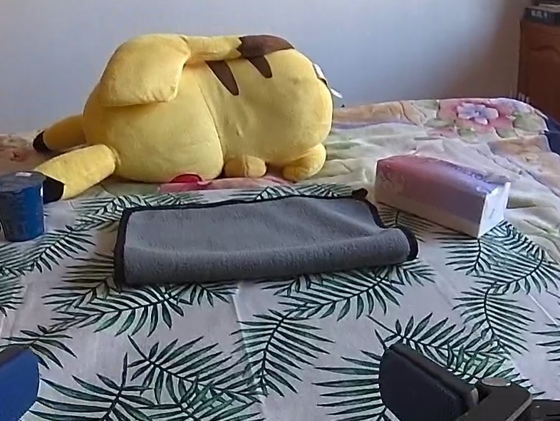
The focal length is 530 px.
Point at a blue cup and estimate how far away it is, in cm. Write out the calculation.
Position in the image: (18, 206)
Opposite edges: (14, 172), (24, 241)
Size in the image = sqrt((24 - 14)^2 + (241 - 172)^2) = 70 px
True size ≈ 8.0 cm
Distance from the camera = focal length * true size / size in the image = 530 * 8.0 / 70 = 60.6 cm
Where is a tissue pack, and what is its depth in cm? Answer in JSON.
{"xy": [442, 194], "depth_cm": 57.6}
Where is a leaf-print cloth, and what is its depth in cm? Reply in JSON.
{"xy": [208, 374], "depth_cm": 37.2}
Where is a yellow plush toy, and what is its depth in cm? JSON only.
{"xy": [208, 109], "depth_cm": 77.6}
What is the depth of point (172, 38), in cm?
76.8
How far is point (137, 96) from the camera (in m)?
0.720
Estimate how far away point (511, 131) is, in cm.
98.2
